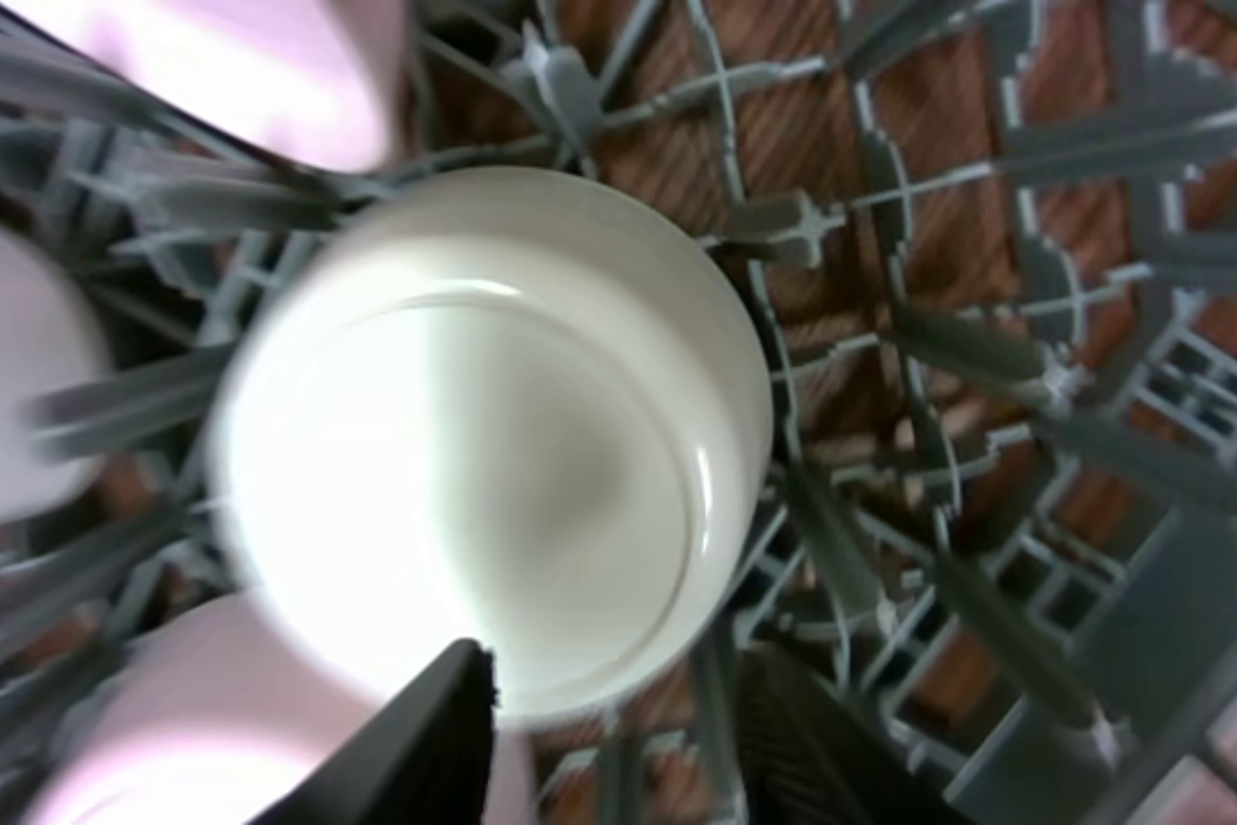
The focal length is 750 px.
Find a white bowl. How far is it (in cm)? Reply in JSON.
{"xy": [493, 422], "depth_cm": 12.8}
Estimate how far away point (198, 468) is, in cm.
22.3
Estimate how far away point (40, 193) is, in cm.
20.5
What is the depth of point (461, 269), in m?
0.12
